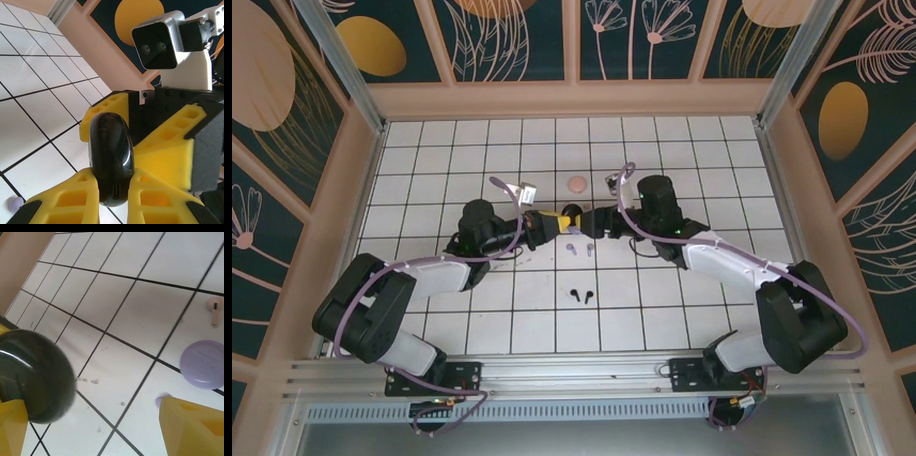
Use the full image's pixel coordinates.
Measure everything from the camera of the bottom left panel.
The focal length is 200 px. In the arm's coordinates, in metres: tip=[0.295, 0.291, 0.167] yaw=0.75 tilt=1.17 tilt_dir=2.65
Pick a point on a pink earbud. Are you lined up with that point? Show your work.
Pink earbud: pixel (215, 309)
Going straight down, the gripper lands at: (193, 439)
Gap right in the picture ≈ 0.061 m
Gap up in the picture ≈ 0.120 m
Picture right, in the arm's axes = (cos(yaw), sin(yaw)) = (cos(0.75), sin(0.75)) = (0.732, 0.682)
Picture up, in the arm's axes = (-sin(yaw), cos(yaw)) = (-0.682, 0.732)
Move = gap right × picture right + gap up × picture up = 0.061 × (0.732, 0.682) + 0.120 × (-0.682, 0.732) = (-0.037, 0.129) m
New position = tip + move = (0.295, 0.291) + (-0.037, 0.129) = (0.258, 0.420) m
Length of the move = √((-0.037)² + 0.129²) = 0.134 m
Lined up (within 0.02 m)? 0.134 ≥ 0.02, so no
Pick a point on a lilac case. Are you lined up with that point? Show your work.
Lilac case: pixel (208, 363)
Going straight down, the gripper lands at: (193, 439)
Gap right in the picture ≈ 0.037 m
Gap up in the picture ≈ 0.061 m
Picture right, in the arm's axes = (cos(yaw), sin(yaw)) = (cos(0.75), sin(0.75)) = (0.732, 0.682)
Picture up, in the arm's axes = (-sin(yaw), cos(yaw)) = (-0.682, 0.732)
Move = gap right × picture right + gap up × picture up = 0.037 × (0.732, 0.682) + 0.061 × (-0.682, 0.732) = (-0.015, 0.070) m
New position = tip + move = (0.295, 0.291) + (-0.015, 0.070) = (0.280, 0.361) m
Length of the move = √((-0.015)² + 0.070²) = 0.072 m
Lined up (within 0.02 m)? 0.072 ≥ 0.02, so no
